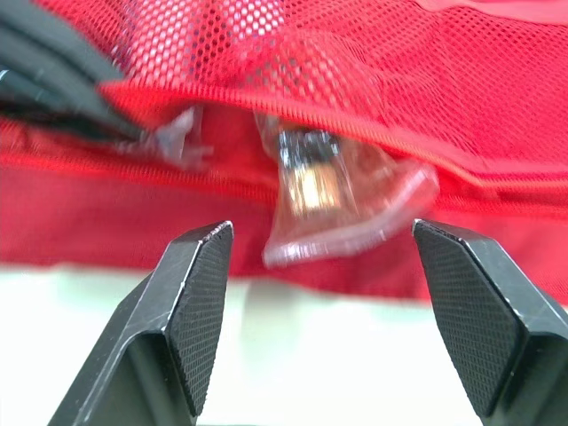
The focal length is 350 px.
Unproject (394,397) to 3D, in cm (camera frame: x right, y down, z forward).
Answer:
(3.5, 6.0, 11.0)

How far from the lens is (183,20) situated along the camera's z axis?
4.74 inches

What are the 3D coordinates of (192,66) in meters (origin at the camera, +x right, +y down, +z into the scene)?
(-0.031, -0.049, 0.116)

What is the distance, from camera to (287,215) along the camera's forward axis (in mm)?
113

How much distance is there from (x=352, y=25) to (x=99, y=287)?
140 millimetres

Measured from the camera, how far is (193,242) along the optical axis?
0.076m

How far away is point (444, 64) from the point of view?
14.5 cm

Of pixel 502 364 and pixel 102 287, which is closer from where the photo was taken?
pixel 502 364

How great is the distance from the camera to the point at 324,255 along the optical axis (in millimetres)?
114

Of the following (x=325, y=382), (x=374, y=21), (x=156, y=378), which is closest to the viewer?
(x=156, y=378)

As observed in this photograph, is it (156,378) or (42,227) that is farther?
(42,227)

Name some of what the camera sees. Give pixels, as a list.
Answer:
- crinkled clear packet (331, 191)

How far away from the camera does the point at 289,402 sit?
0.352ft

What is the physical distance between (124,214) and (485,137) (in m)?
0.136

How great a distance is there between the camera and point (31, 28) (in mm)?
95

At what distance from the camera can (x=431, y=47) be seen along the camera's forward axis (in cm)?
14.9

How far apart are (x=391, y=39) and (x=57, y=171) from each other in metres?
0.142

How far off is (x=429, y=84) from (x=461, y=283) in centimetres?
9.3
